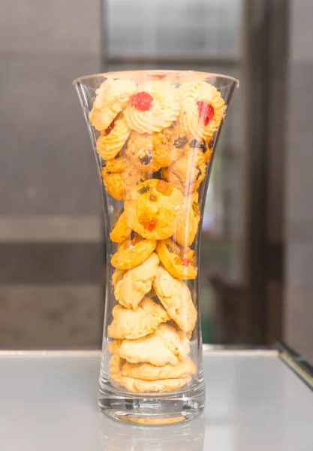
What is the true length of the vase base, not its size in pixels? Reply in plain English.
=> Judging from the image, the vase base is about 2.9 in long.
Judging by the image, how wide do you think the butter swirl cookie at (200, 108) is? Reply in plain English.
=> The butter swirl cookie at (200, 108) measures 1.6 in across.
Can you estimate how long the glass vase is? Reply in plain English.
=> Tip to tip, the glass vase measures about 9.8 in.
If you measured the vase rim with a tape, what would you get along its longest side? Reply in plain English.
=> The longest measurement of the vase rim is around 4.6 in.
Quick one: depth of the butter swirl cookie at (200, 108)? Reply in plain English.
=> The camera depth at the butter swirl cookie at (200, 108) is 24.9 in.
Quick one: depth of the vase rim? Reply in plain English.
=> The distance between the lens and the vase rim is 24.7 in.
